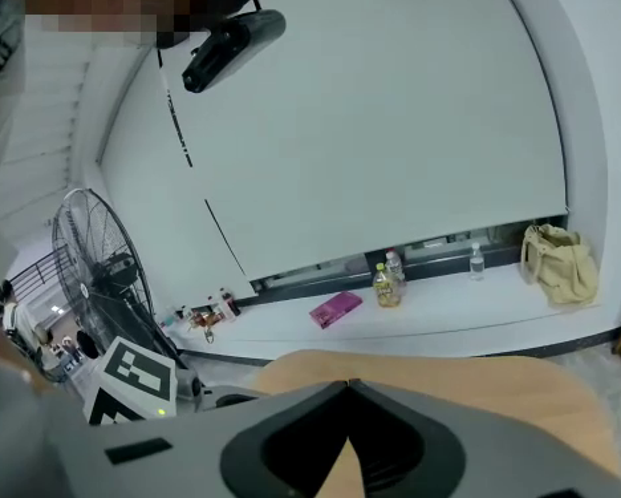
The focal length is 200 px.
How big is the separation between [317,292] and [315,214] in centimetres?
52.4

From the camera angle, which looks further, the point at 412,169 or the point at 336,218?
the point at 336,218

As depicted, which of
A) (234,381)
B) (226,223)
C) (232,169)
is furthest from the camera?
(234,381)

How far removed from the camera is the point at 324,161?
2.699 feet

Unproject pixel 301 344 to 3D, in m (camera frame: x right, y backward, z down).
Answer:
(-0.058, -1.004, 0.509)

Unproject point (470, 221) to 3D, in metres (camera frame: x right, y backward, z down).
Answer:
(0.613, -0.640, -0.133)

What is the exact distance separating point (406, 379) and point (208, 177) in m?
1.324

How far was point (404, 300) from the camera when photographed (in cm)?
79.7

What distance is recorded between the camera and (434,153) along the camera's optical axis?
63.0 centimetres

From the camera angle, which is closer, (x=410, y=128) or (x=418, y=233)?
(x=410, y=128)

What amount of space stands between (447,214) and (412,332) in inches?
19.84

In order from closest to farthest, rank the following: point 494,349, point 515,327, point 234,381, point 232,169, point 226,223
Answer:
point 515,327
point 494,349
point 232,169
point 226,223
point 234,381

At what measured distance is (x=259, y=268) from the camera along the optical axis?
1207 millimetres

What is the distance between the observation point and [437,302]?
693 millimetres

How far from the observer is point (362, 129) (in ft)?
2.344

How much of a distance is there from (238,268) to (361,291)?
2.607 feet

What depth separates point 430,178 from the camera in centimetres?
66.5

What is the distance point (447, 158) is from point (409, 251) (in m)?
0.578

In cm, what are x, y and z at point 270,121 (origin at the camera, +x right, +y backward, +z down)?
(-19.2, -85.8, -57.1)

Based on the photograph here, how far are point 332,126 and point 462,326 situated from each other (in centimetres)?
93.9

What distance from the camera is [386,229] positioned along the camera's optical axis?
80.5cm

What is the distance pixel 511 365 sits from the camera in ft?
0.873
